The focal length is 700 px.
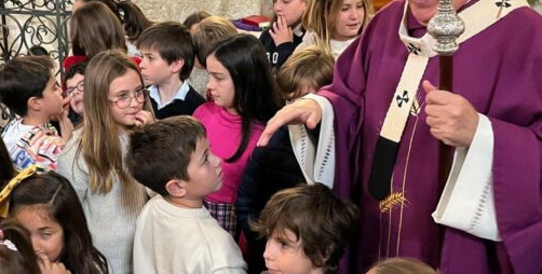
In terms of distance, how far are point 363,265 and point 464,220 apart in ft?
1.89

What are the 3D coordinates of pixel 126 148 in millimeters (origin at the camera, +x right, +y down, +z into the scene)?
(-518, 41, 2525)

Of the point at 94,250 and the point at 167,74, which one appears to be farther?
the point at 167,74

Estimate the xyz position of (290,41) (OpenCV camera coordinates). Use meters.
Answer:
(0.11, -0.54, 3.94)

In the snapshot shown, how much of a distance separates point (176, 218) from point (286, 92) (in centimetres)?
89

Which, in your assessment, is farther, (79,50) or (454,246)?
(79,50)

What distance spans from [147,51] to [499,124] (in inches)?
68.3

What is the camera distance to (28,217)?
213 centimetres

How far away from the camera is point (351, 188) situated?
2.35m

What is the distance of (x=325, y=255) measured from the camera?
1961 mm

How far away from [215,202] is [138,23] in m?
1.87

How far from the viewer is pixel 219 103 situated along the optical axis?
2604mm

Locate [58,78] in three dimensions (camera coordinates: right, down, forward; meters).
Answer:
(-1.33, -0.37, 4.41)

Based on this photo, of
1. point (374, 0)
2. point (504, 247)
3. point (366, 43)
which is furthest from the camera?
point (374, 0)

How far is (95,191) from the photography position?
2430mm

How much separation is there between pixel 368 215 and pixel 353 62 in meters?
0.51

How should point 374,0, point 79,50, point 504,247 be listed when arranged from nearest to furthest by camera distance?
point 504,247
point 79,50
point 374,0

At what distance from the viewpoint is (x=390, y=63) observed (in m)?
2.19

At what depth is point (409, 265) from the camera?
1551 millimetres

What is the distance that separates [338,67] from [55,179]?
100cm

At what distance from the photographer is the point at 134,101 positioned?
100 inches

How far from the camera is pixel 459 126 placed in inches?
67.9

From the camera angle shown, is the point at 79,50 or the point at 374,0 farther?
the point at 374,0
